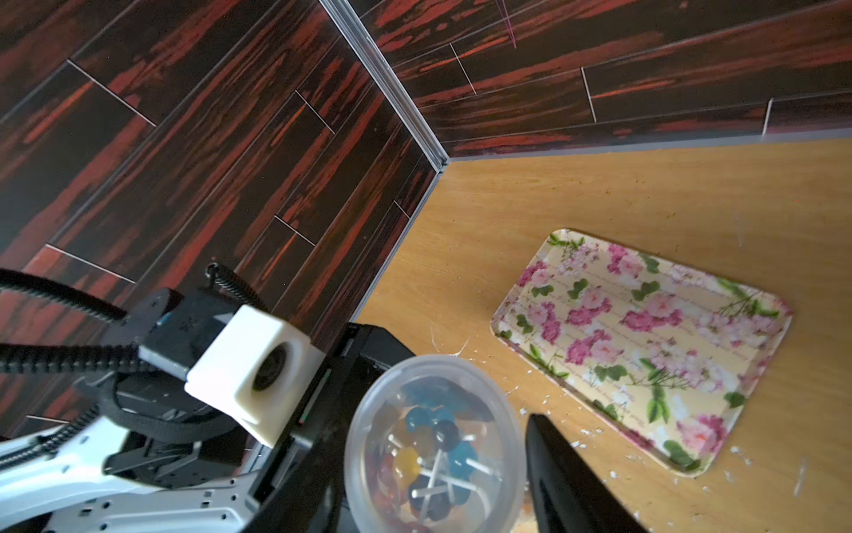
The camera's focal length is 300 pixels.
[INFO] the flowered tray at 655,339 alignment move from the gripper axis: 27.9 cm right, 15.9 cm down.
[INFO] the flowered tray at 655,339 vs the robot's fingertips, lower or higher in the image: Higher.
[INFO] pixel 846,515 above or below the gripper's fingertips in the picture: Below.
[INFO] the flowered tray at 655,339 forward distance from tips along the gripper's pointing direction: 23.6 cm.
